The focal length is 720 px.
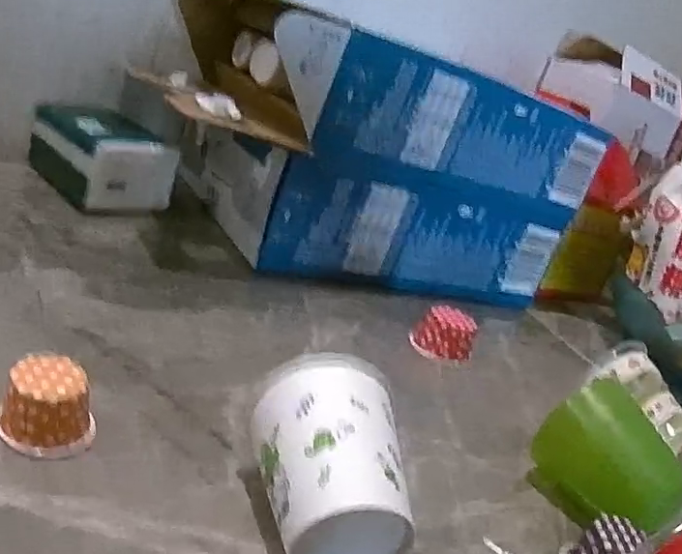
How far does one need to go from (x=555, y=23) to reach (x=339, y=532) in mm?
838

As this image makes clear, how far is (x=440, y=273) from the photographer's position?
2.129 ft

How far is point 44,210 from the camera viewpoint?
1.842 feet

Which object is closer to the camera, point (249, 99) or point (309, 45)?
point (309, 45)

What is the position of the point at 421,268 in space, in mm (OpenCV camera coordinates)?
(70, -8, 637)

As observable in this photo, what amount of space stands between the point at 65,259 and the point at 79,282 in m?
0.037

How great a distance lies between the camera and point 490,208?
0.638 m

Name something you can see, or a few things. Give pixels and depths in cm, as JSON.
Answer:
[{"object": "toppled white printed paper cup", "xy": [334, 481], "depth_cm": 26.6}]

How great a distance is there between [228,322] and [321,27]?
0.215 metres

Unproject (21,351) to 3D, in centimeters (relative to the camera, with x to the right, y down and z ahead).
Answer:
(-17.5, 3.4, 36.8)

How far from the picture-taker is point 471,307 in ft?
2.182

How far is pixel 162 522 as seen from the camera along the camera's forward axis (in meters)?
0.283

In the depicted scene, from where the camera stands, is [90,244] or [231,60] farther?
[231,60]

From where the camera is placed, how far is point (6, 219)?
1.717 ft

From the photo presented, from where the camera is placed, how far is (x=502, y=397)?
50.4cm

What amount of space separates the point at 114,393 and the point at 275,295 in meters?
0.197

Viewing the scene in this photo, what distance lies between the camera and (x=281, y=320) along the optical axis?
505 millimetres

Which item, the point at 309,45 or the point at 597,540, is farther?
the point at 309,45
